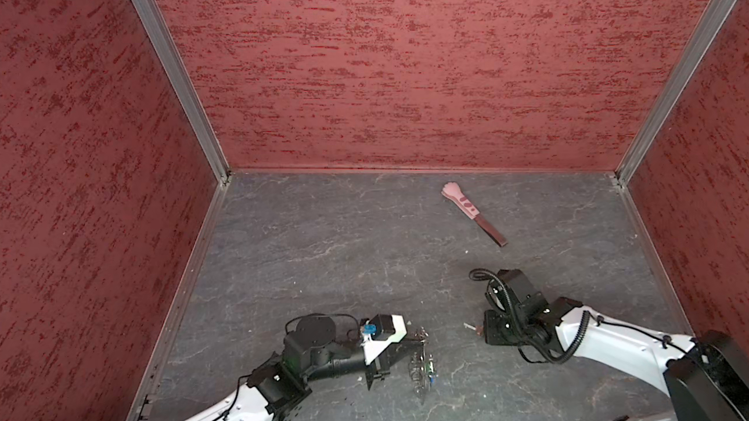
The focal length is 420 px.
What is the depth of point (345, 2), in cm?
88.7
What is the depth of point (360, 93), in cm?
106.3
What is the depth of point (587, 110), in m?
1.11
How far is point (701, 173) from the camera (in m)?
0.96
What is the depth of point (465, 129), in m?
1.15
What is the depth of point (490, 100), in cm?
108.3
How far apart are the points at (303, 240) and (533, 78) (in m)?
0.70
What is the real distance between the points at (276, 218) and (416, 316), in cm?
46.7
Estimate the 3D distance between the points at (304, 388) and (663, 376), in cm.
46.9
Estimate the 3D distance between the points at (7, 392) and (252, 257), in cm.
50.6
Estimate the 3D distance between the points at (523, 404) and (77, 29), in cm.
106.3
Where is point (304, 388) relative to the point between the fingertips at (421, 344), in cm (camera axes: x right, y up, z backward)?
-17.6, -3.5, 10.0
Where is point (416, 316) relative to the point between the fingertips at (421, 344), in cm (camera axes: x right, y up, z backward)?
-0.3, -0.9, -22.4
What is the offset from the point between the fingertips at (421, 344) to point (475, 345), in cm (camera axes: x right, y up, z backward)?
12.4, -6.1, -18.4
